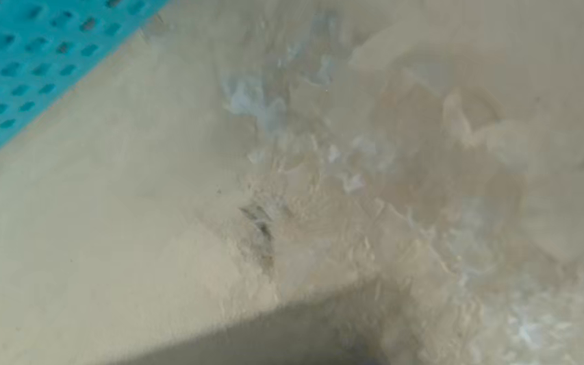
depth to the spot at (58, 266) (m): 0.17
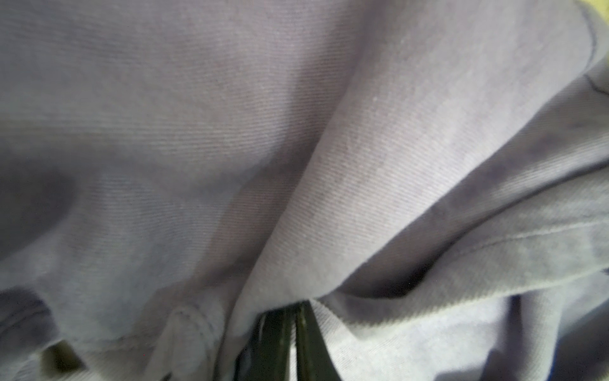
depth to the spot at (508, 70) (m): 0.07
